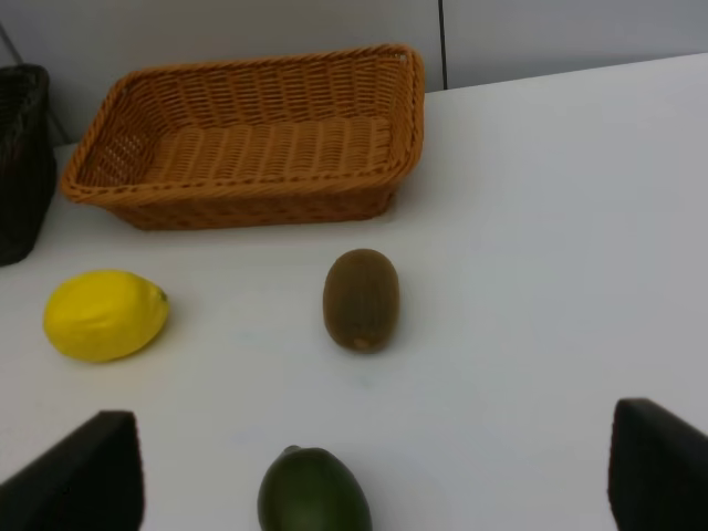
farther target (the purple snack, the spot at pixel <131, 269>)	Not visible
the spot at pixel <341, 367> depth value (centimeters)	45.6
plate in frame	No
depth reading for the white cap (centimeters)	Not in frame
